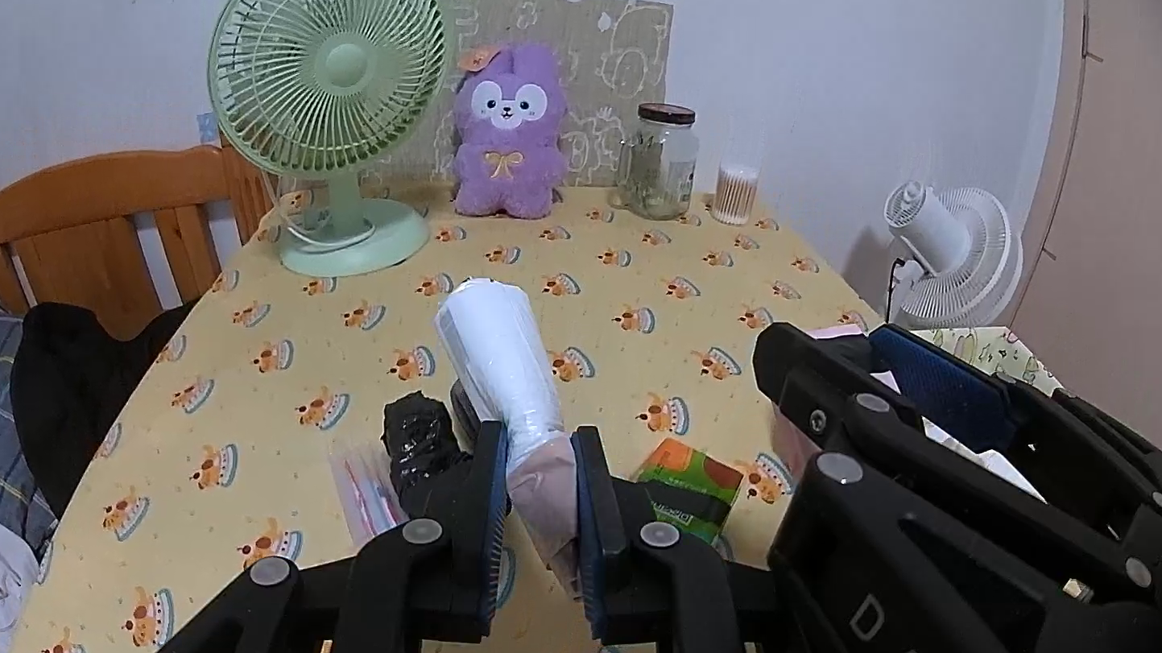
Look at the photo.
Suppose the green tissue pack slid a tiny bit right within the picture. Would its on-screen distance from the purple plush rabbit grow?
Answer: yes
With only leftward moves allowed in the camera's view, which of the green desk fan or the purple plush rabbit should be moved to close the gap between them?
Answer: the purple plush rabbit
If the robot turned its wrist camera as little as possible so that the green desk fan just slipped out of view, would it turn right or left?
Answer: right
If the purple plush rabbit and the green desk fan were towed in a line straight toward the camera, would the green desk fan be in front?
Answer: yes
